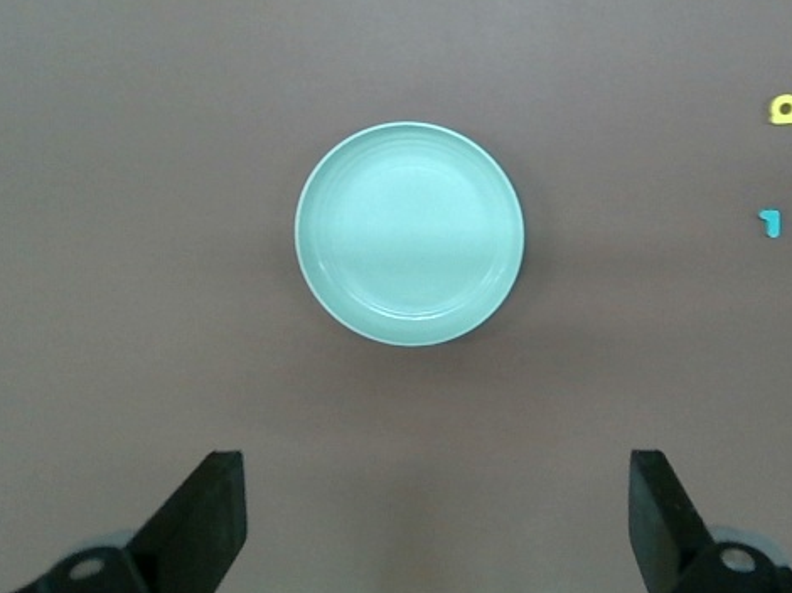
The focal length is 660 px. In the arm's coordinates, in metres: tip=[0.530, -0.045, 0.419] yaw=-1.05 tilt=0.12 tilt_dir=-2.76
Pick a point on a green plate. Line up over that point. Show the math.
Green plate: at (410, 219)
Going straight down, the gripper lands at: (476, 192)
Offset right in the image: about -0.059 m
Offset up in the image: about -0.024 m
Image right, in the arm's axes = (cos(yaw), sin(yaw)) = (cos(-1.05), sin(-1.05)) = (0.498, -0.867)
Image up, in the arm's axes = (-sin(yaw), cos(yaw)) = (0.867, 0.498)
Move = offset right * image right + offset up * image up = -0.059 * (0.498, -0.867) + (-0.024) * (0.867, 0.498) = (-0.050, 0.039) m
Target = tip + move = (0.530, -0.045) + (-0.050, 0.039) = (0.480, -0.006) m
Length of the move = sqrt((-0.050)^2 + 0.039^2) = 0.063 m
Lined up before the move (within 0.02 m)? 0.063 >= 0.02, so no
